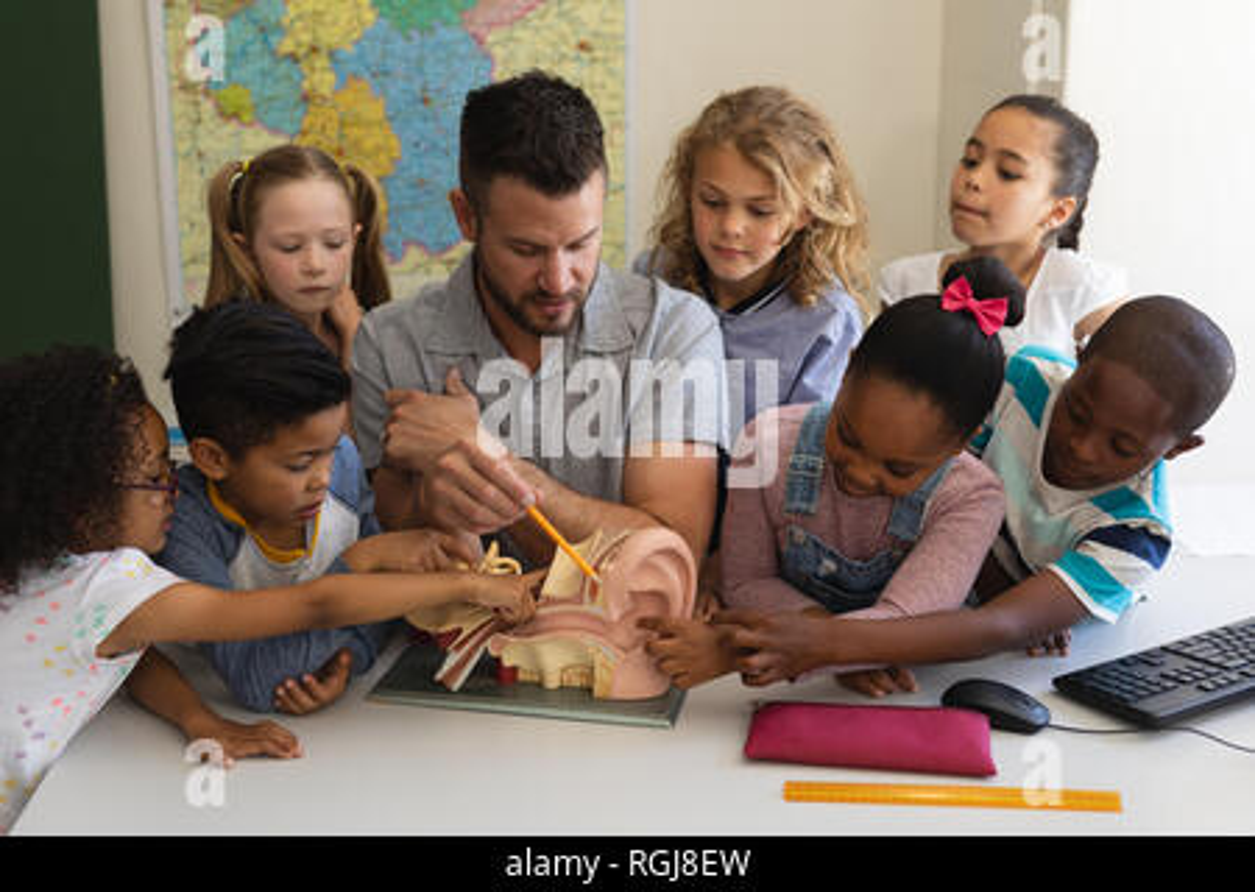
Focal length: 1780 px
Q: What depth does the camera see the boy with dark hair seen at column 1050, row 497 at in metres?
A: 1.91
Q: What depth does the camera see the computer mouse at in metres?
A: 1.67
Q: What depth does the camera see the anatomical ear model at in metres?
A: 1.72
